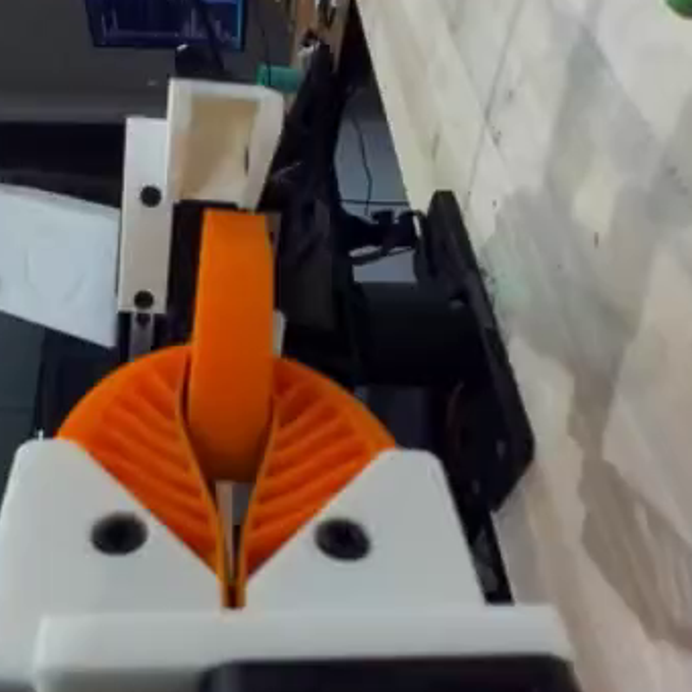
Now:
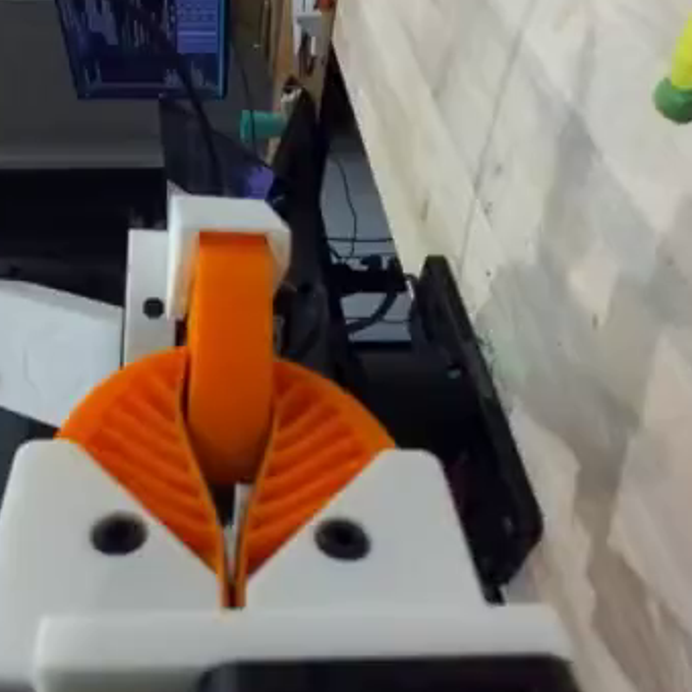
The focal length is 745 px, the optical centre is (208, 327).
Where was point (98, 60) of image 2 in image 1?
[115, 7]
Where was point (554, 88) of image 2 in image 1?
[568, 2]
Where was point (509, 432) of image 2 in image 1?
[507, 359]
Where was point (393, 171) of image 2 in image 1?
[406, 110]
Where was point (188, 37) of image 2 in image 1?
out of view
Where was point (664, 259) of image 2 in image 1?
[667, 168]
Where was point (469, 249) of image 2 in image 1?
[476, 181]
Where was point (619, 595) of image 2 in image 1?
[605, 506]
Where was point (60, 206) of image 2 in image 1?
[73, 161]
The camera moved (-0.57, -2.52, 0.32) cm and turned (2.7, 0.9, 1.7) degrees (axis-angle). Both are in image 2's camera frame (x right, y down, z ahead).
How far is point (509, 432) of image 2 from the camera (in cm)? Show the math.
Same point in image 1: (507, 359)
Lens distortion: small
With the camera's turn undone = (507, 359) rotated by (-2.7, -0.9, -1.7) degrees = (496, 385)
Parallax in y = 385 - 432 = -47 px
Pixels from centre = 385 - 327 = 58 px
Depth = (focal length * move down - pixels from centre * move ahead) / parallax = (745 * (-2.52) - 58 * 0.32) / (-47) = (-1877.4 - 18.56) / (-47) = -1895.96 / (-47) = 40.3 cm
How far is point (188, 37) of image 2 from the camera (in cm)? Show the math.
Same point in image 1: out of view, so can't triangulate
Depth: about 164.7 cm
